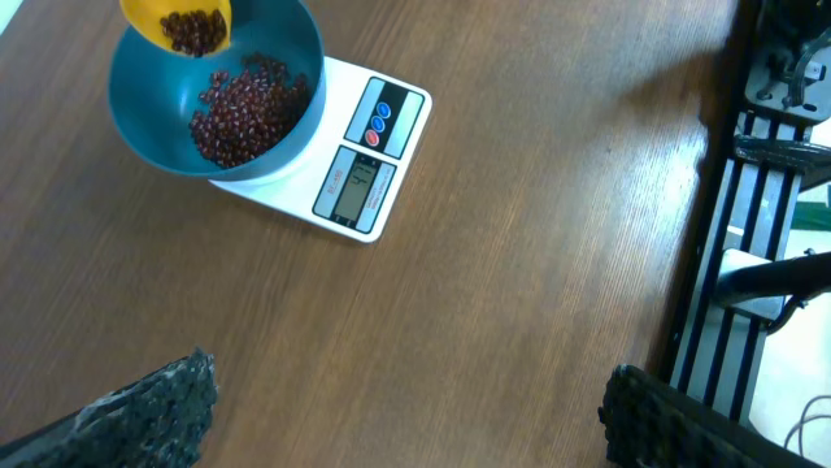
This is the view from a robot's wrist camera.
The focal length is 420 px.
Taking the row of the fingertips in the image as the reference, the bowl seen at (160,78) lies above it.
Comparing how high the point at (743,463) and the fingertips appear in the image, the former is lower.
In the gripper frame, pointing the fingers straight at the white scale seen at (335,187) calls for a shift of 0.072 metres left and 0.055 metres down.
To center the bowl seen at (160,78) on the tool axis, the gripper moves 0.218 metres left and 0.035 metres up.
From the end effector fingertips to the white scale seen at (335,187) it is 0.298 metres.
